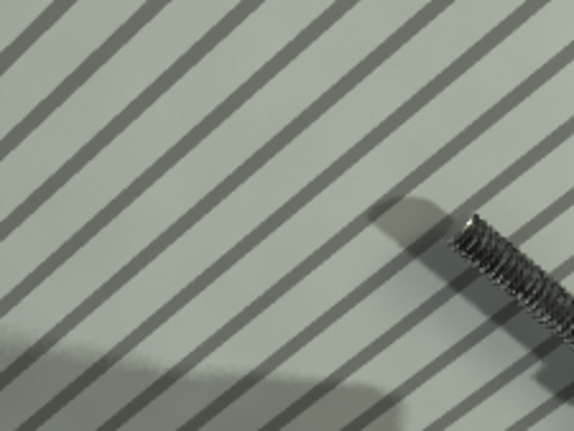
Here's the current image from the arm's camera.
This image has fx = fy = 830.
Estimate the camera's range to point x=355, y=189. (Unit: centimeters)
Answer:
Approx. 15.1 cm.
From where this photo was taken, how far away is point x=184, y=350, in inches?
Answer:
Approx. 6.3 in.
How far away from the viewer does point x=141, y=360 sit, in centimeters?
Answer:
Approx. 16.2 cm.
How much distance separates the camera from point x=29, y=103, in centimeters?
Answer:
Approx. 15.3 cm.
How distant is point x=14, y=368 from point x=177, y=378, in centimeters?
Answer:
Approx. 3.2 cm.
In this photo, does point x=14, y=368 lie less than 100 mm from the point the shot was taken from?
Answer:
No.
